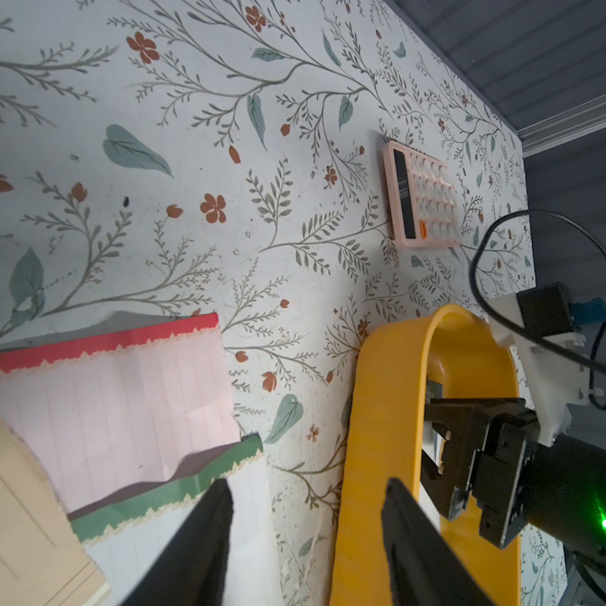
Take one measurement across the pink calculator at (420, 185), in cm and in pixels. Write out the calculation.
Physical size ≈ 8.6 cm
Edges: (417, 151), (427, 247)
Size in pixels = √((427 - 417)² + (247 - 151)²) = 97 px
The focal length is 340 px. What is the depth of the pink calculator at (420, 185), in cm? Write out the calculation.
Depth = focal length × physical size / size in pixels = 340 × 8.6 / 97 = 30.1 cm
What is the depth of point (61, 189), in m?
0.14
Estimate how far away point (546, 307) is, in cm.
21.0
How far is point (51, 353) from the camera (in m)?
0.14
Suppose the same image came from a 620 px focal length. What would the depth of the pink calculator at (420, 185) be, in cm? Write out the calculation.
Depth = focal length × physical size / size in pixels = 620 × 8.6 / 97 = 55.0 cm
